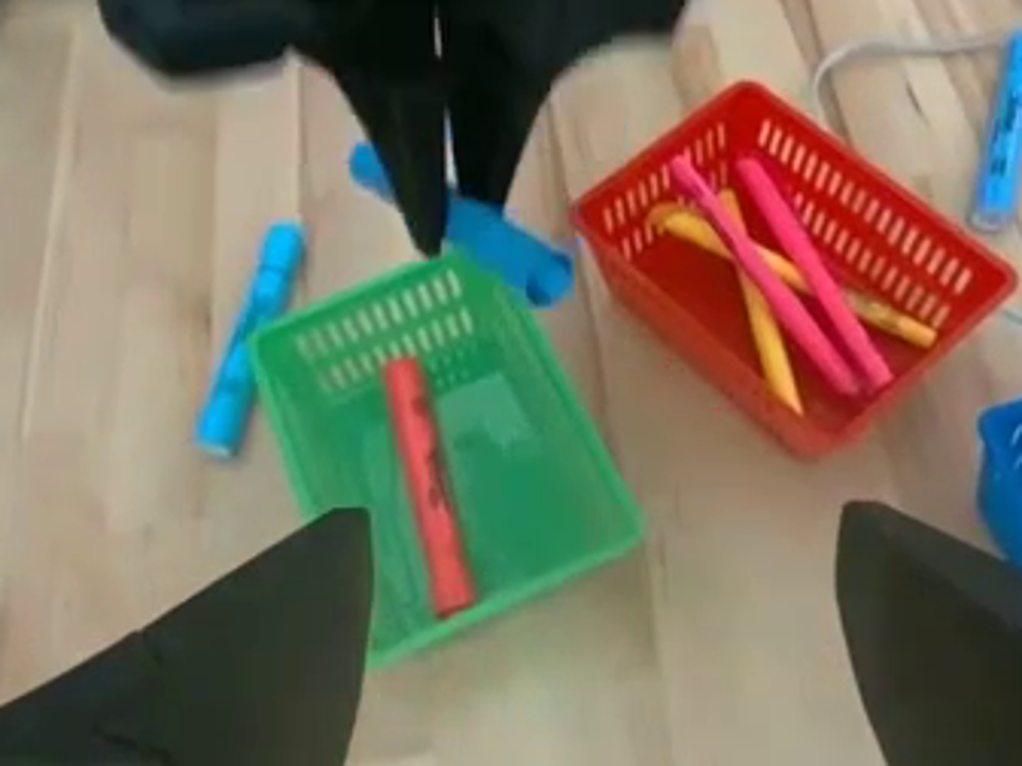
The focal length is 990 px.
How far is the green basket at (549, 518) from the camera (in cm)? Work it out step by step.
Real size ≈ 11.4 cm
Edges: (301, 507), (567, 387)
Size in pixels = √((567 − 301)² + (507 − 387)²) = 292 px
Depth = focal length × real size / size in pixels = 990 × 11.4 / 292 = 38.7 cm
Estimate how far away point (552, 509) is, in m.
0.42
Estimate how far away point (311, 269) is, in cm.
49.8
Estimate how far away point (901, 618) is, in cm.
9.0
